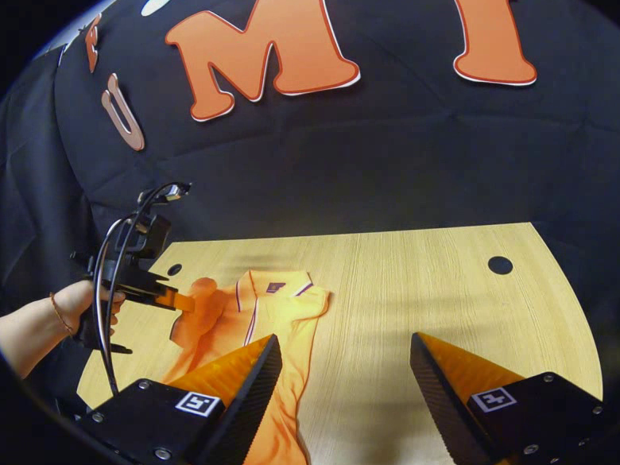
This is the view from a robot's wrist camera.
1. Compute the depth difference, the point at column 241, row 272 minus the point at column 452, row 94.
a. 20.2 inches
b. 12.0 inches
b. 12.0 inches
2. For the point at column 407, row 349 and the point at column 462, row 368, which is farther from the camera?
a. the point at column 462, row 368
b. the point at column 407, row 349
b. the point at column 407, row 349
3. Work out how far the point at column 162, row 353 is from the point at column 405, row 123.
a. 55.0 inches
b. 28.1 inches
b. 28.1 inches
